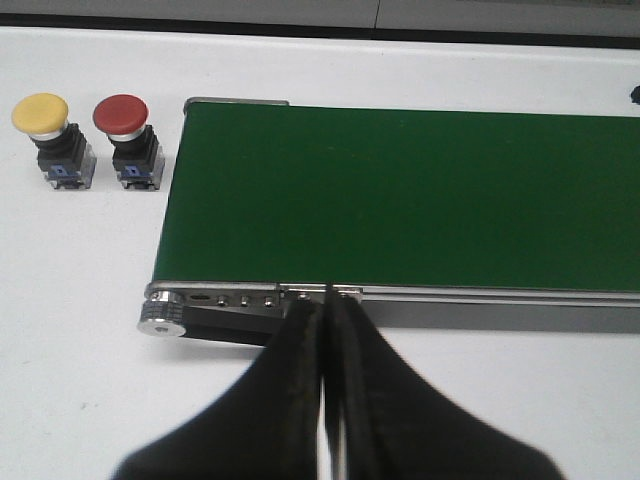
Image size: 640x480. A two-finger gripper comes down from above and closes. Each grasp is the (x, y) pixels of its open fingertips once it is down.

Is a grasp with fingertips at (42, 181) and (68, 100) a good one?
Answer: Yes

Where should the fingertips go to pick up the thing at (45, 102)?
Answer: [[16, 138], [94, 138]]

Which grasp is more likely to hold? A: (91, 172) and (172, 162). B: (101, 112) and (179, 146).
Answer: B

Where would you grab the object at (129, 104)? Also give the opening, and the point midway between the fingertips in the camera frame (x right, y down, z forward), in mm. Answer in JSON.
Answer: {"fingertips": [[91, 153], [169, 128]], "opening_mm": 60, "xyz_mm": [-148, -62, 387]}

